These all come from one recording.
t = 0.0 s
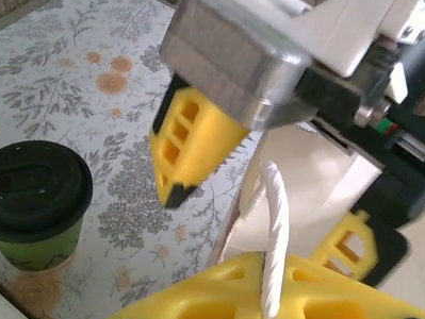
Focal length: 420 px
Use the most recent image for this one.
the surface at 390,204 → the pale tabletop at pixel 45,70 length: 52.6 centimeters
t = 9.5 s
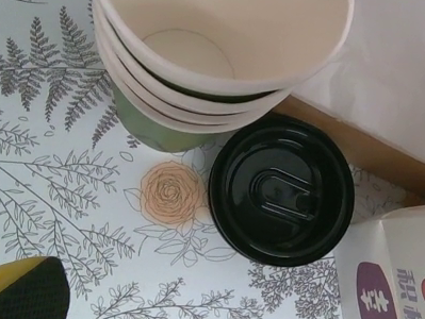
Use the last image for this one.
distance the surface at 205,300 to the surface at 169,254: 3.5 centimeters
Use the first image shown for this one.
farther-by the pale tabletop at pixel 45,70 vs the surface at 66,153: 20.7 centimeters
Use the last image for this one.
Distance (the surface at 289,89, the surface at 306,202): 13.9 centimeters
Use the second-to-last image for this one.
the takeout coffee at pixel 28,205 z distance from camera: 32.5 centimeters
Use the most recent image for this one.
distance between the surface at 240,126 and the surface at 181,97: 3.8 centimeters
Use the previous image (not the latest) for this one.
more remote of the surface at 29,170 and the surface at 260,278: the surface at 29,170
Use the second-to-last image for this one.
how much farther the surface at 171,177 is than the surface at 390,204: 5.7 centimeters
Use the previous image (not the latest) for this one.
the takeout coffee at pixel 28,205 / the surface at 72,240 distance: 7.1 centimeters
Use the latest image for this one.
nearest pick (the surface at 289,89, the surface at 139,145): the surface at 289,89
